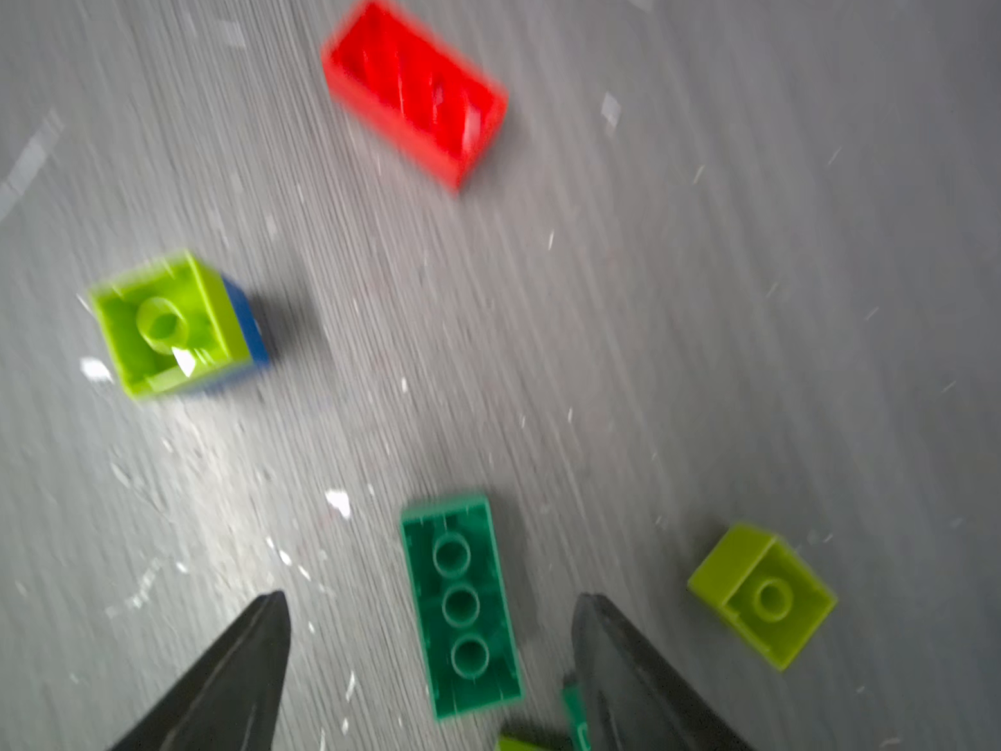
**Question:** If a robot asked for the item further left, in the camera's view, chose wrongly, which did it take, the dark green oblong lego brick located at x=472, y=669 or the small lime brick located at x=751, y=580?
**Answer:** The small lime brick

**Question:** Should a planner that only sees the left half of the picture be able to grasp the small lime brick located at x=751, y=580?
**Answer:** No

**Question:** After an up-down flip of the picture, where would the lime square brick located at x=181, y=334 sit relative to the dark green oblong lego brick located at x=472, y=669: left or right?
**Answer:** Left

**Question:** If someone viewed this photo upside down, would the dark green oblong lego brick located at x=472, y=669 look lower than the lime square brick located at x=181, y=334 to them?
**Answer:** No

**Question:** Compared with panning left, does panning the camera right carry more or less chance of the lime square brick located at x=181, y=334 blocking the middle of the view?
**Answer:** Less

